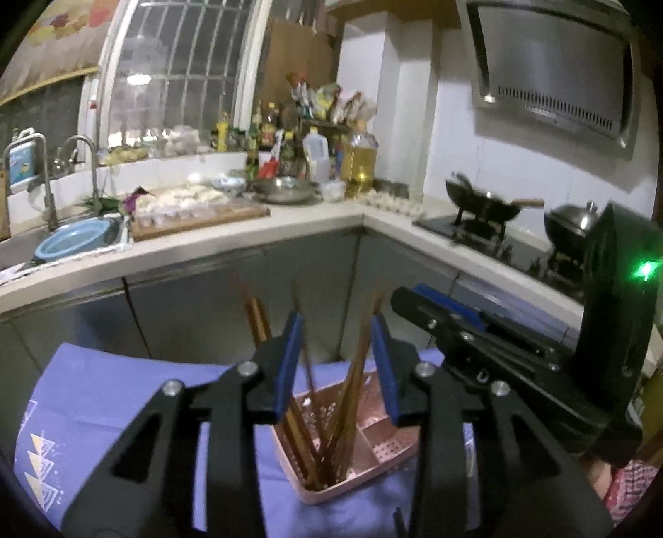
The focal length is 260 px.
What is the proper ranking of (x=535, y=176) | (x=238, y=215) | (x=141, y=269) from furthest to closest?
(x=535, y=176) > (x=238, y=215) > (x=141, y=269)

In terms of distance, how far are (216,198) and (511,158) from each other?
3.801 ft

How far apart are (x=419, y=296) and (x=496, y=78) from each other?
106.7cm

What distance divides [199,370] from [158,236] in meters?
0.345

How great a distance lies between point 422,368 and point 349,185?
1027 millimetres

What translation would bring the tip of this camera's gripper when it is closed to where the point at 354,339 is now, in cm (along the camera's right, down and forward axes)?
(7.9, 29.7, 93.7)

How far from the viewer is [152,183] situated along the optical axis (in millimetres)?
769

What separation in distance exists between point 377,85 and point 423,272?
0.902m

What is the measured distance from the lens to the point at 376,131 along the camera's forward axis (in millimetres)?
1096

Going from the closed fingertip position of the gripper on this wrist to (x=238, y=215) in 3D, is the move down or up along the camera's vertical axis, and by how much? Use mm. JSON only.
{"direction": "up", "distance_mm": 160}

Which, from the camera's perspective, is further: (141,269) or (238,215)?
(238,215)

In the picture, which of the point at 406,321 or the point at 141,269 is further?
the point at 406,321

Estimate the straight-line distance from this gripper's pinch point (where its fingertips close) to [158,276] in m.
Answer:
0.525

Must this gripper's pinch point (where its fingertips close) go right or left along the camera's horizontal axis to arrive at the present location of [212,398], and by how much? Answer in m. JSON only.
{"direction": "left", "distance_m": 0.036}

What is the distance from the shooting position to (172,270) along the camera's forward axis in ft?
1.621

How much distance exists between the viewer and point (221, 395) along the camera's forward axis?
0.207ft

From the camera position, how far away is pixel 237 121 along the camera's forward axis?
996mm

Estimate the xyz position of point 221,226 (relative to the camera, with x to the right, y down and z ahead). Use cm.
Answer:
(-29.1, -9.2, 60.4)

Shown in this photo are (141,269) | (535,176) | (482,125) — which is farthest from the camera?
(482,125)

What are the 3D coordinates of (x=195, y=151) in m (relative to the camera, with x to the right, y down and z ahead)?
(-0.586, -0.463, 0.884)

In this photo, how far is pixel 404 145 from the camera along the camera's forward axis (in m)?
1.145

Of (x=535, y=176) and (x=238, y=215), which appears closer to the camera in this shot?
(x=238, y=215)

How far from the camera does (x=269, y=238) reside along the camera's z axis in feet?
2.125

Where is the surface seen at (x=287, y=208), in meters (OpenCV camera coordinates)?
(-0.156, -0.175, 0.810)

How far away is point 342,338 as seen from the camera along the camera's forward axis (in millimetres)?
1142

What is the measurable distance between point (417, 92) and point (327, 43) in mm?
630

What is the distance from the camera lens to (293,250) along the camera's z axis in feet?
2.393
